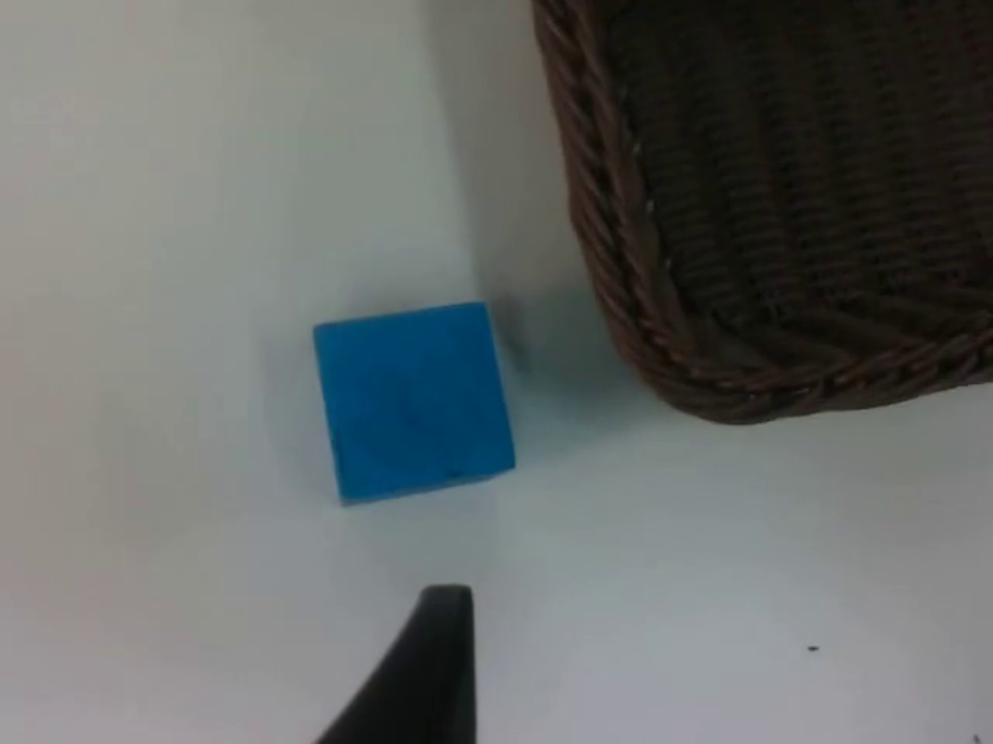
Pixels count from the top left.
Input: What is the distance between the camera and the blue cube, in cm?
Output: 25.9 cm
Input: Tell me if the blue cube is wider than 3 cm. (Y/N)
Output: Y
